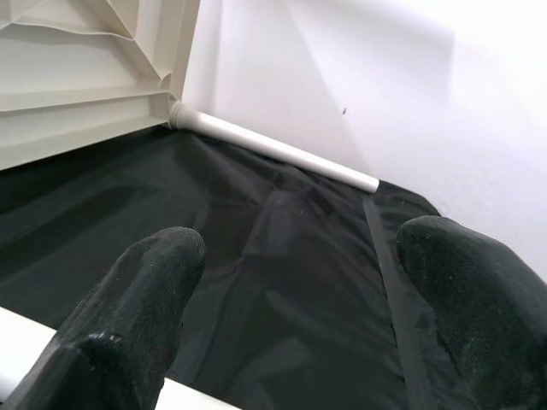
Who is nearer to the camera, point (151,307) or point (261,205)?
point (151,307)

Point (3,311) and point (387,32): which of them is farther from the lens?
point (387,32)

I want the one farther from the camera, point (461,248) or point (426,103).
point (426,103)

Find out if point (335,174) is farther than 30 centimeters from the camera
Yes

